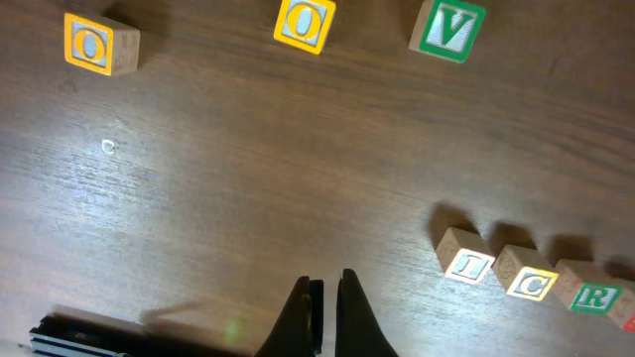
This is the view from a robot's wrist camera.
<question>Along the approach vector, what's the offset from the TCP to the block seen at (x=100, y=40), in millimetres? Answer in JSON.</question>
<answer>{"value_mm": 148}</answer>
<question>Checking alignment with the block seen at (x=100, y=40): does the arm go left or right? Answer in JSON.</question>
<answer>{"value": "left"}</answer>
